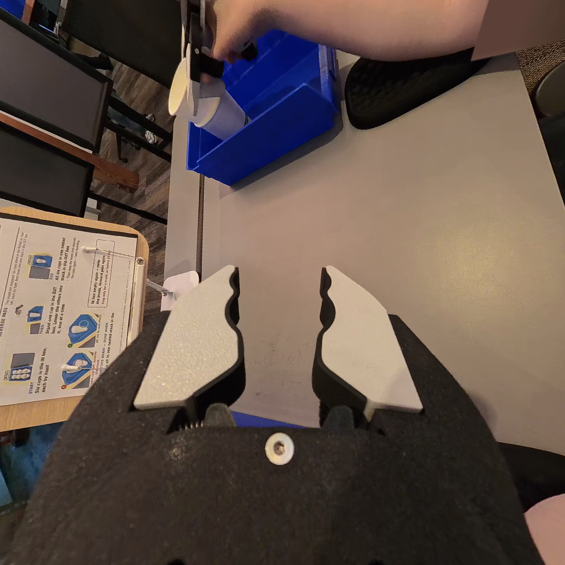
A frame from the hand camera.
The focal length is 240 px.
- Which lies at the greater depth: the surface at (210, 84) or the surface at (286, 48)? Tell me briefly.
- Looks like the surface at (286, 48).
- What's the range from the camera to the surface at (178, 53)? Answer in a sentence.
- That's 102 cm.
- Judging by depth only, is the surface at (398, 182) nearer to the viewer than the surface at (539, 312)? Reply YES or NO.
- NO
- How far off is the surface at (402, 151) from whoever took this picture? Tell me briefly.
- Depth: 33 cm.
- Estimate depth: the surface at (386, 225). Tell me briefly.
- 33 cm.
